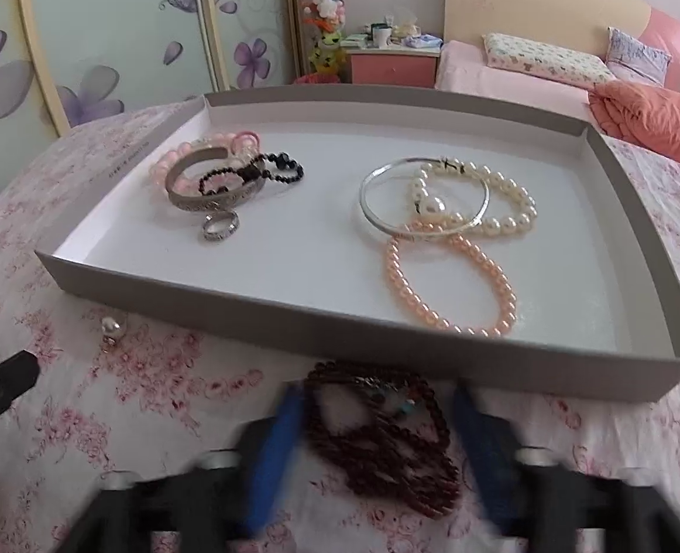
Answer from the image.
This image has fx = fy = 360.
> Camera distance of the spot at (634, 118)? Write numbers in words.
Six hundred ninety-six millimetres.
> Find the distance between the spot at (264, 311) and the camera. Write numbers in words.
One hundred fifteen millimetres.
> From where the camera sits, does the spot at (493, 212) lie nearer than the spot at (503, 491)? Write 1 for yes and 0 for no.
0
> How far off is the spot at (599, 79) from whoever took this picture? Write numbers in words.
One thousand one hundred thirty millimetres.
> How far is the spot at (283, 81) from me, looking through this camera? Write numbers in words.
One thousand eight hundred eighty-three millimetres.
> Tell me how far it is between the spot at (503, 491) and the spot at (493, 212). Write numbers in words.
One hundred fifty-two millimetres.
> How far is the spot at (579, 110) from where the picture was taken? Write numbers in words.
One thousand thirteen millimetres.
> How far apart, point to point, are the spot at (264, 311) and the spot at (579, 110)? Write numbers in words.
One thousand four hundred twelve millimetres.
